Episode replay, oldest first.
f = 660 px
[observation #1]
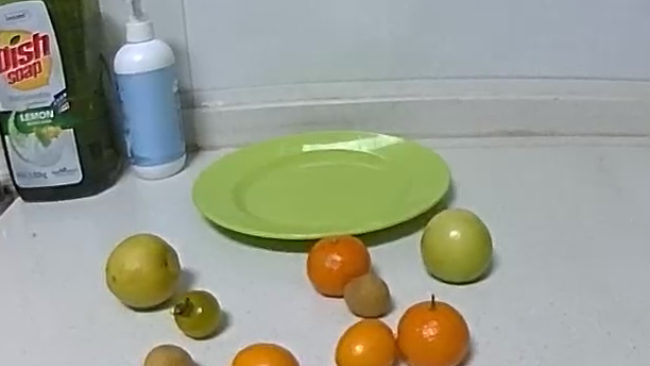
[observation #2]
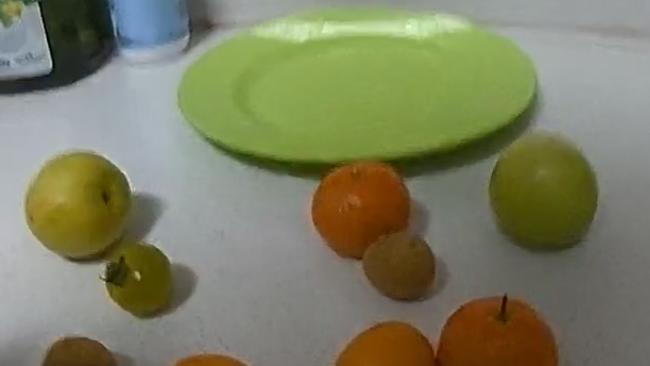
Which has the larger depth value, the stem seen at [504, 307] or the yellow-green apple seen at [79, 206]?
Between the stem seen at [504, 307] and the yellow-green apple seen at [79, 206], the one lying at greater depth is the yellow-green apple.

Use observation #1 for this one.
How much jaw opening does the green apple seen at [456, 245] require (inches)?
The width of the green apple seen at [456, 245] is 2 inches.

